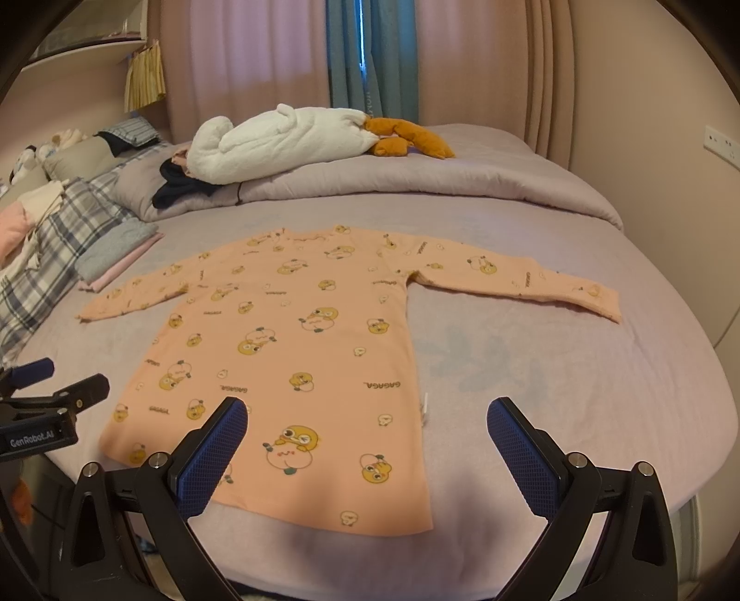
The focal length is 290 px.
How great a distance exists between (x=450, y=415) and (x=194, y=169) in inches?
30.80

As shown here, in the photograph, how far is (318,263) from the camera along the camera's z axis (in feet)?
1.340

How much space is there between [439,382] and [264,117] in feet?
2.451

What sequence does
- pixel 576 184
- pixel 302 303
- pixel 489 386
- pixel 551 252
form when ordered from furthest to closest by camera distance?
pixel 576 184, pixel 551 252, pixel 302 303, pixel 489 386

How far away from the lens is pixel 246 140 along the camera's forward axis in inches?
21.67

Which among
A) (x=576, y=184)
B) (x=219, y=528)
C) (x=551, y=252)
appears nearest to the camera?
(x=219, y=528)

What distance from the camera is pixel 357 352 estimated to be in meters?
0.290

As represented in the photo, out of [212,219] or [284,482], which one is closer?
[284,482]

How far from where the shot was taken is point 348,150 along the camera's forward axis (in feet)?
2.232

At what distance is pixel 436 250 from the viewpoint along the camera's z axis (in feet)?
1.378

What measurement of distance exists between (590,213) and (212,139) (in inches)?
39.06

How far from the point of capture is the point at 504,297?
0.349 m

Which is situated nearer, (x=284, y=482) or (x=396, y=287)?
(x=284, y=482)

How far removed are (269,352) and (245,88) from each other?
1476mm

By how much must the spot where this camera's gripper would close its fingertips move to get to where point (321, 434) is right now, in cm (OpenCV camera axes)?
(-4.2, 6.4, 10.0)

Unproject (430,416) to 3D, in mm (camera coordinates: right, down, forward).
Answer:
(55, 87, 238)

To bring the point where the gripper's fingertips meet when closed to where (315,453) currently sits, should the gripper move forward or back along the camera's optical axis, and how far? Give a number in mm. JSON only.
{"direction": "forward", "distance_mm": 87}

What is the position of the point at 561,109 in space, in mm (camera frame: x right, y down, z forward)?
(922, -1001, 841)

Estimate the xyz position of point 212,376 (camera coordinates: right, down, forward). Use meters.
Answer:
(-0.170, 0.063, 0.272)

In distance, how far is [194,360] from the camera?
0.946 feet

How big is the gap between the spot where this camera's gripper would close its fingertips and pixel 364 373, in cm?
14.3

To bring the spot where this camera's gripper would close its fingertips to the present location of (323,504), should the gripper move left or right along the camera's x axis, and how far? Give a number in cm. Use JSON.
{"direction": "left", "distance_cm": 3.7}

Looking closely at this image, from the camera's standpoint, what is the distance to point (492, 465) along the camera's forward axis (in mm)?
204

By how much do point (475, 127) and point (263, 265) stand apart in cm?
102.8

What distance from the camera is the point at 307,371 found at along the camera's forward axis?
276 mm

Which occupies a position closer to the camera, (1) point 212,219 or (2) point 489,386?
(2) point 489,386

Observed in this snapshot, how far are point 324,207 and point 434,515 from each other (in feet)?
1.895
